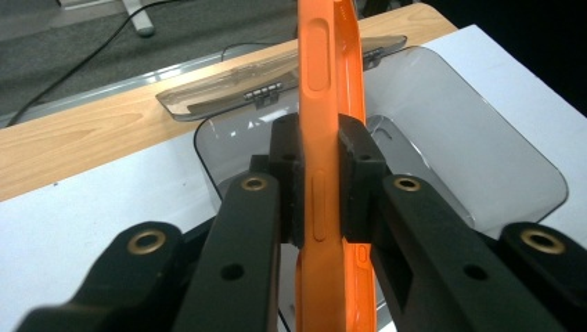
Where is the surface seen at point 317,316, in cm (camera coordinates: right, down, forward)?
(0.7, 4.4, 8.8)

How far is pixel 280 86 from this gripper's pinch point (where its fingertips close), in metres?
0.13

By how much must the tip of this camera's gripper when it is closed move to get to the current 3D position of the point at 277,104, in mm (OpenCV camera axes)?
(-17, -44, 128)

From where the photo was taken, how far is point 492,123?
250 mm

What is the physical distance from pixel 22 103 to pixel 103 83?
250 mm

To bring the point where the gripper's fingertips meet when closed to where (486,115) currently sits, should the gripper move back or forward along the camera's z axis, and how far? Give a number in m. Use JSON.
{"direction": "forward", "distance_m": 0.143}

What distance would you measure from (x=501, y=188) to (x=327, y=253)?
0.24m

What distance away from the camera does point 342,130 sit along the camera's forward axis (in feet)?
0.33

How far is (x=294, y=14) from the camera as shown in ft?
4.60

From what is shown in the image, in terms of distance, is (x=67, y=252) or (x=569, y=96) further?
(x=569, y=96)

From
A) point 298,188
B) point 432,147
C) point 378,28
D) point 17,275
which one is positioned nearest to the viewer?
point 298,188

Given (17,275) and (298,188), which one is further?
(17,275)

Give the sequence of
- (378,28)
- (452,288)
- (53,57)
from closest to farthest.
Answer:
(452,288) < (378,28) < (53,57)

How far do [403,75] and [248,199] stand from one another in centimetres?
27.3

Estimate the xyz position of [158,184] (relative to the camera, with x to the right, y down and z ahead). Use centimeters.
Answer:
(-12.6, 1.7, 28.0)

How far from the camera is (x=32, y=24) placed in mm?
1147

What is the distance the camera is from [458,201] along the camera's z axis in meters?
0.31

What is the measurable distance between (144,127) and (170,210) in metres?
0.12

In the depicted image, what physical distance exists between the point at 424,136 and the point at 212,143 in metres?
0.23

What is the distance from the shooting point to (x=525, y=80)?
417 millimetres

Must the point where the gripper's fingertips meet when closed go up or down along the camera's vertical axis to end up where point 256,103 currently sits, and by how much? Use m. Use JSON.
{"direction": "up", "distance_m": 0.042}

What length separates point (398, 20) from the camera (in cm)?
48.7

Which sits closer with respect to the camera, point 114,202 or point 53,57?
point 114,202

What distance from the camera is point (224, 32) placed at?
127.6 cm

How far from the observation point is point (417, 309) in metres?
0.06

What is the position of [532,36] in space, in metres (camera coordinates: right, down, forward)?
(0.475, -0.258, 0.593)

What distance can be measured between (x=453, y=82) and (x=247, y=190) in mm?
252
